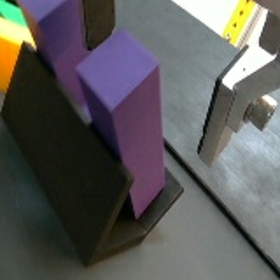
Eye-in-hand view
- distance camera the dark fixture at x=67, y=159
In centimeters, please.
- 16.6 cm
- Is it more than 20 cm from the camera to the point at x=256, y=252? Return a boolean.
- True
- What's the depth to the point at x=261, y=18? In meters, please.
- 0.532 m
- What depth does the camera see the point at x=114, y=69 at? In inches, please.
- 5.2 in
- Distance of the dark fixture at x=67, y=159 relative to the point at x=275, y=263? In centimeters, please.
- 26.3 cm
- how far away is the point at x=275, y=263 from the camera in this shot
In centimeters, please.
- 31.1 cm
